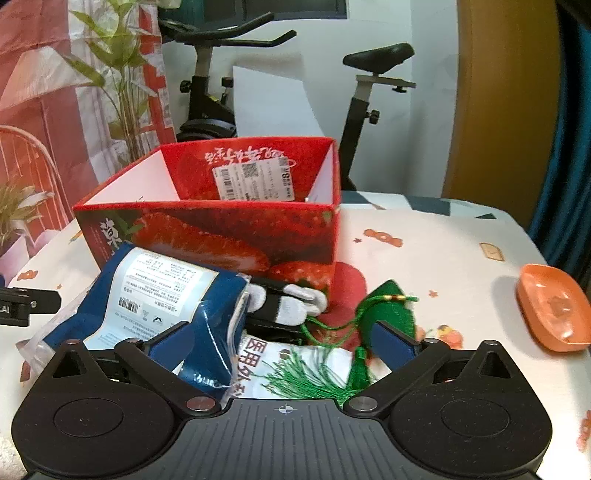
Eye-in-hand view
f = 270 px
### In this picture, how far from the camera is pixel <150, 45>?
Pixel <150, 45> sits about 619 millimeters away.

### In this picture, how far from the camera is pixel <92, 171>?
Pixel <92, 171> sits about 566 millimeters away.

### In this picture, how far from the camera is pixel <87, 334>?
Pixel <87, 334> sits about 198 millimeters away.

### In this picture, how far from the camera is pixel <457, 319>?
Pixel <457, 319> sits about 265 millimeters away.

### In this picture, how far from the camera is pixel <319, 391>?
Pixel <319, 391> sits about 191 millimeters away.

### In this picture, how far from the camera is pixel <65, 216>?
Pixel <65, 216> sits about 509 millimeters away.

